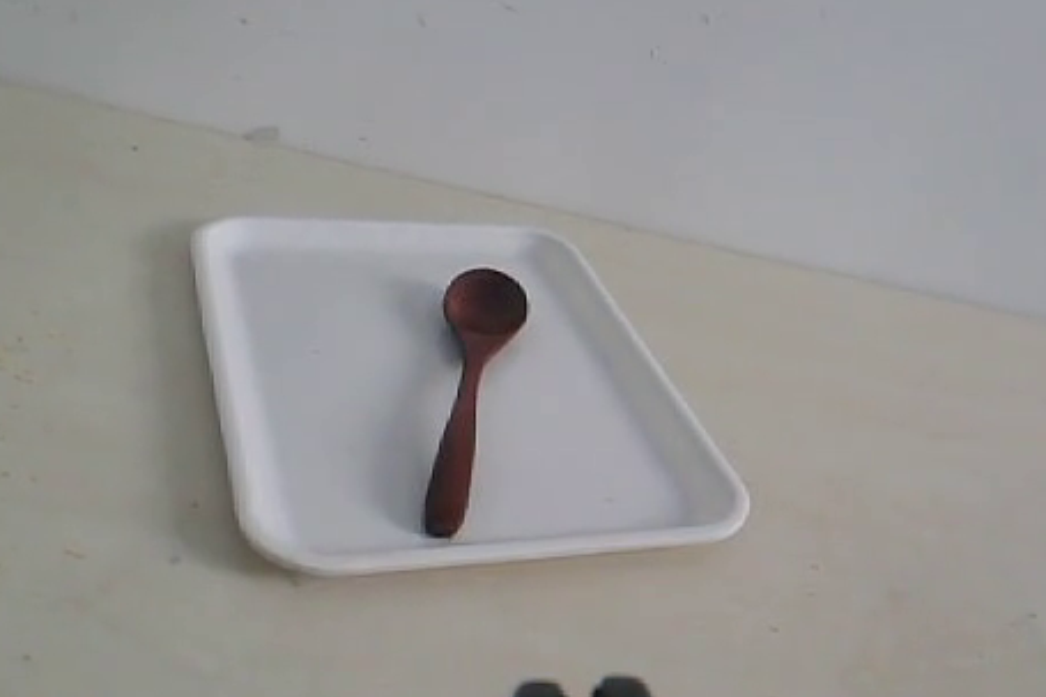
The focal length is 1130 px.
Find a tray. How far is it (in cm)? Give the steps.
Location: (332, 350)
Opposite edges: (219, 402), (659, 366)
Size in the image = sqrt((659 - 219)^2 + (402 - 366)^2) = 441 px
Actual size: about 19.6 cm
Depth = focal length * actual size / size in the image = 1130 * 19.6 / 441 = 50.2 cm
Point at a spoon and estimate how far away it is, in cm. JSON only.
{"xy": [486, 304], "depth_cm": 51.9}
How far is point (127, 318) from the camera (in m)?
0.49
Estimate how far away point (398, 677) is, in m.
0.35
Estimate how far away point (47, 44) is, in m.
0.65
